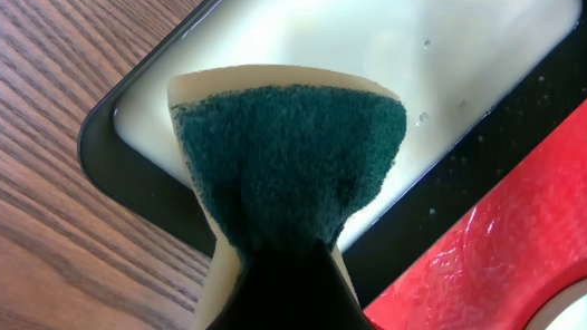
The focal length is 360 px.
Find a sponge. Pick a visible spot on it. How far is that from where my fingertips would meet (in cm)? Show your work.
Where the fingertips would meet: at (291, 258), depth ≈ 9.5 cm
Sponge: at (290, 146), depth ≈ 8.3 cm
Ahead = object depth − fingertip depth = 8.3 − 9.5 = -1.2 cm
Right of the fingertips ≈ 0.0 cm
Down from the fingertips ≈ -3.0 cm
Straight-line distance = √(ahead² + right² + down²) = √((-1.2)² + 0.0² + (-3.0)²) = 3.2 cm
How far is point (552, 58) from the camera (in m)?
0.234
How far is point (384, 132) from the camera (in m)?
0.092
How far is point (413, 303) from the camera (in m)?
0.302
